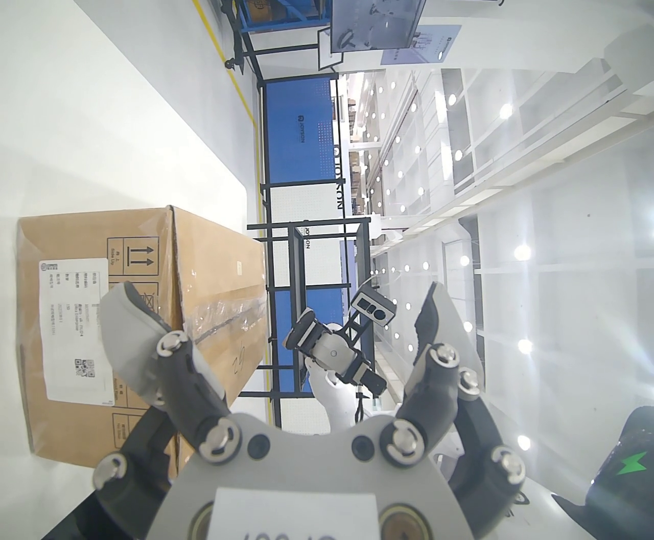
- Out of the spot at (303,428) and the white printed label at (71,328), which is closer in?
- It's the white printed label at (71,328).
- Does the box at (214,266) fall at a range of less than 0.1 metres from the camera?
- No
- Given the spot at (69,350) and the table at (101,128), return the one farther from the camera.
- The more distant is the table at (101,128).
- i need the depth for the spot at (273,324)
- The depth is 3.29 metres.
